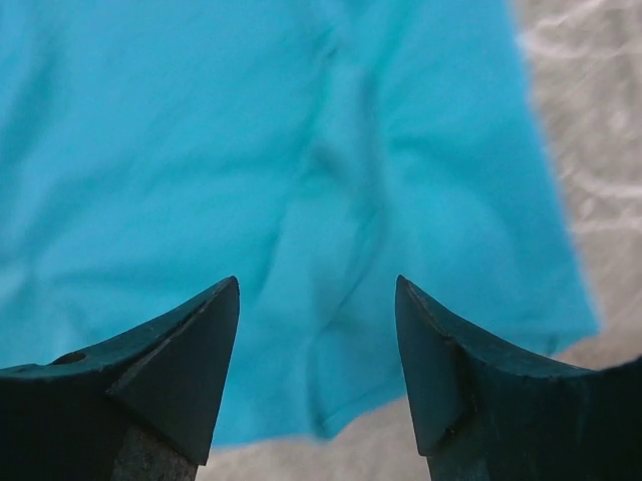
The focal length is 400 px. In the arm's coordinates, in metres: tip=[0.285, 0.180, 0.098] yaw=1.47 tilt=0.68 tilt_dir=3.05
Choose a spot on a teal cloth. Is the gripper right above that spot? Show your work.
Teal cloth: at (315, 150)
Spot straight below the gripper: (322, 241)
Error right in the image ≈ -0.003 m
Error up in the image ≈ 0.052 m
Image right, in the arm's axes = (cos(yaw), sin(yaw)) = (cos(1.47), sin(1.47)) = (0.101, 0.995)
Image up, in the arm's axes = (-sin(yaw), cos(yaw)) = (-0.995, 0.101)
Move = error right × image right + error up × image up = -0.003 × (0.101, 0.995) + 0.052 × (-0.995, 0.101) = (-0.052, 0.002) m
Target = tip + move = (0.285, 0.180) + (-0.052, 0.002) = (0.233, 0.182) m
Length of the move = √((-0.052)² + 0.002²) = 0.052 m
Lined up (within 0.02 m)? 0.052 ≥ 0.02, so no
